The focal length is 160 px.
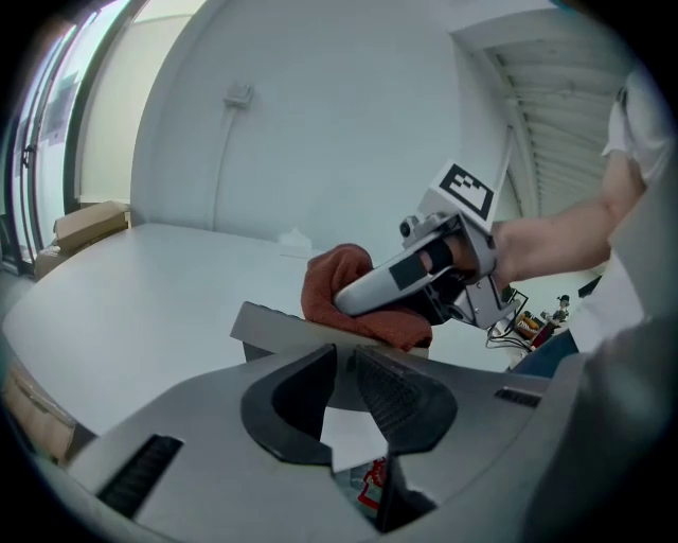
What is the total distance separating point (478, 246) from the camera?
10.0 centimetres

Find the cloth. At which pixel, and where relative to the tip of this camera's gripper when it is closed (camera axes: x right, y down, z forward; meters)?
[340,279], offset (-0.008, -0.045, 0.028)

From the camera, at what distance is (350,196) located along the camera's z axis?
0.654m

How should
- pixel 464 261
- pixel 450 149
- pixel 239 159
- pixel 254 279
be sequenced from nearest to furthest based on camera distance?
pixel 464 261, pixel 254 279, pixel 239 159, pixel 450 149

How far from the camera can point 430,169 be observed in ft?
2.419

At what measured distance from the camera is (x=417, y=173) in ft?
2.367

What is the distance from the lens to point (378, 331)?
0.115 meters

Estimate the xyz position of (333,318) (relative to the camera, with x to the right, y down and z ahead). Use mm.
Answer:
(-6, 39, 125)

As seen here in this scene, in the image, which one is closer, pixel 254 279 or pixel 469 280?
pixel 469 280

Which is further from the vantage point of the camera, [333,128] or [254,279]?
[333,128]

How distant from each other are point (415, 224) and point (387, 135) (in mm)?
702

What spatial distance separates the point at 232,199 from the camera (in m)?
0.491

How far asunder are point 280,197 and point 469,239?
61.4 cm

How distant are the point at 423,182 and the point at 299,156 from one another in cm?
66.4

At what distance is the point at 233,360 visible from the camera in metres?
0.167

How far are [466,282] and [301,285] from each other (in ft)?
1.062

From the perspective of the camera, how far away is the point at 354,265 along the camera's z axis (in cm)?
14.1

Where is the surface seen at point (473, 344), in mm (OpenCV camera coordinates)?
(336, 189, 316)
